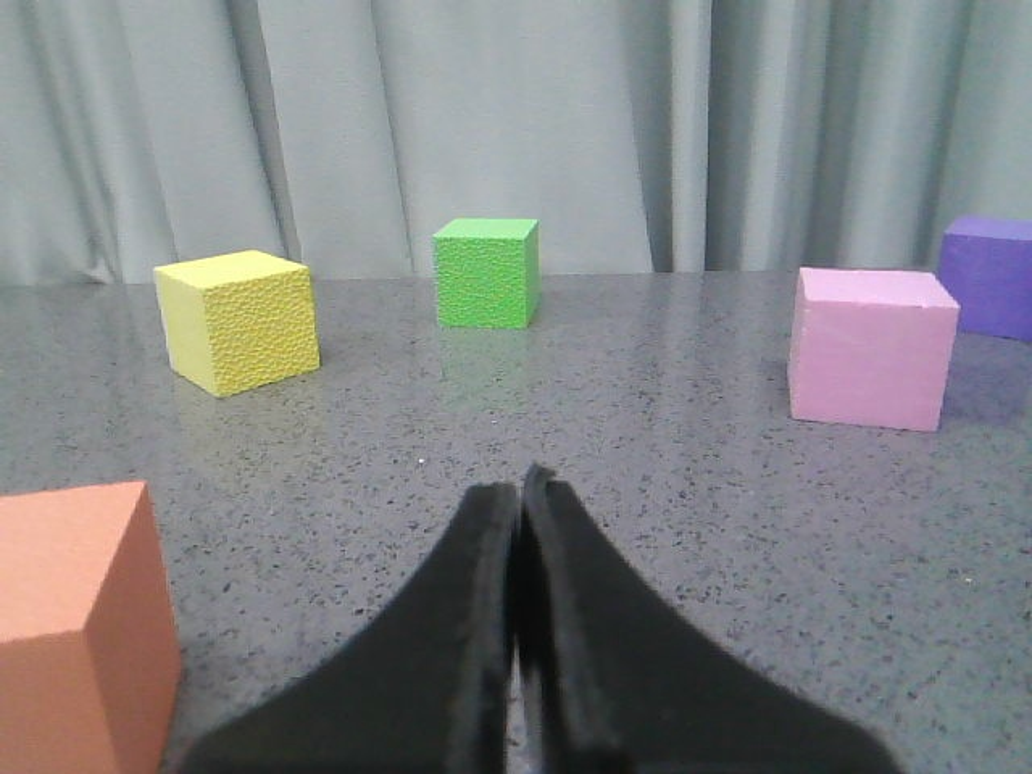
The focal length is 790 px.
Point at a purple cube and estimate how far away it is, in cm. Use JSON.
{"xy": [987, 250], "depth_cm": 47.0}
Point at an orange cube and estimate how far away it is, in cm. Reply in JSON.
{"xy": [87, 628], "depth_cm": 15.9}
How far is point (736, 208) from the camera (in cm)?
64.9
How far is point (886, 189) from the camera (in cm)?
62.8
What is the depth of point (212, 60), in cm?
58.1
